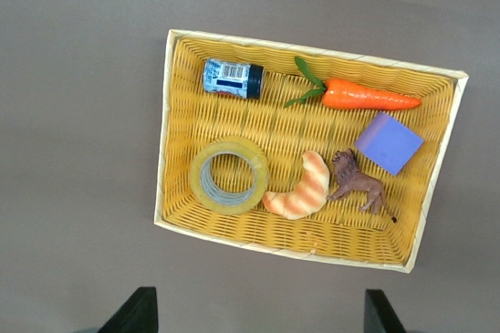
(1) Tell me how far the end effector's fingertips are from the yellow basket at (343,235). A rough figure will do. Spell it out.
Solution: Sixteen inches
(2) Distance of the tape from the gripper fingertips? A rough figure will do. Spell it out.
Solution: Fourteen inches
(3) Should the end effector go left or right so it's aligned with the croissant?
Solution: Right
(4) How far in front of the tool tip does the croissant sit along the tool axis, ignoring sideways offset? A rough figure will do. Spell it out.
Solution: Fourteen inches
